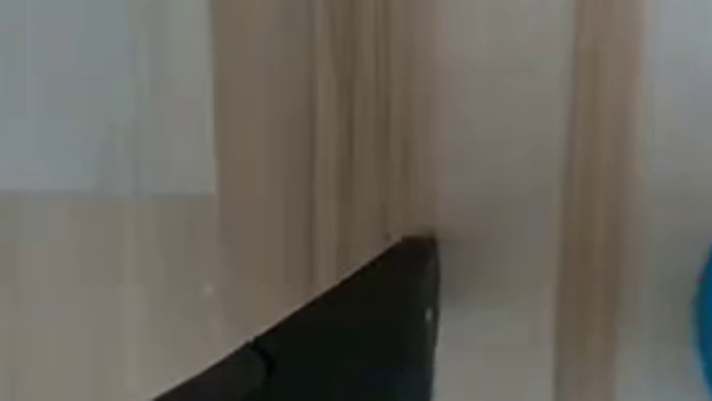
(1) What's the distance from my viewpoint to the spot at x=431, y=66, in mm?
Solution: 101 mm
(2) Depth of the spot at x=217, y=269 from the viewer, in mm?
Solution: 113 mm
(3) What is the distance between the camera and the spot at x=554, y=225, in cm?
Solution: 10.3 cm
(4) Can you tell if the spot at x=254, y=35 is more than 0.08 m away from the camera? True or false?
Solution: True
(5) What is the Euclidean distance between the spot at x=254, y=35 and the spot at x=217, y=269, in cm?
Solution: 3.0 cm
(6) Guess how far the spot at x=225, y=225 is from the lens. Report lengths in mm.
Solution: 111 mm
